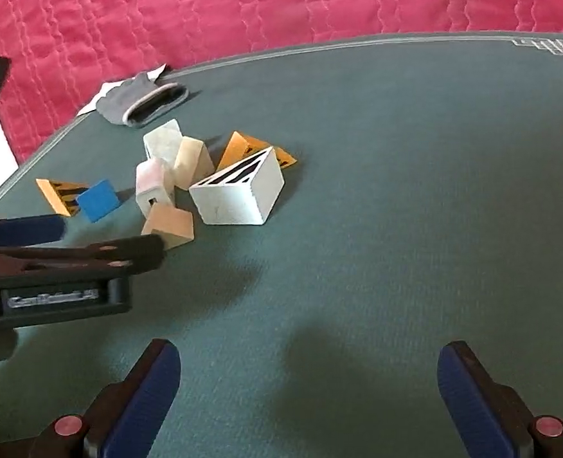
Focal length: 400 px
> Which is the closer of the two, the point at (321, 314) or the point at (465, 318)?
The point at (465, 318).
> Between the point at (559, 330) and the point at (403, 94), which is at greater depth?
The point at (403, 94).
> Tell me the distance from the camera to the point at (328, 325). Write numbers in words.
Seventeen centimetres.
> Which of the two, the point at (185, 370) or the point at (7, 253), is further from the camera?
The point at (185, 370).
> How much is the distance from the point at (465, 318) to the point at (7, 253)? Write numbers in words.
Twenty centimetres.
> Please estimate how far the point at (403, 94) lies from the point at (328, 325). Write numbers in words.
Twenty-four centimetres.
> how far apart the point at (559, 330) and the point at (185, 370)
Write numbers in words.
Seventeen centimetres.
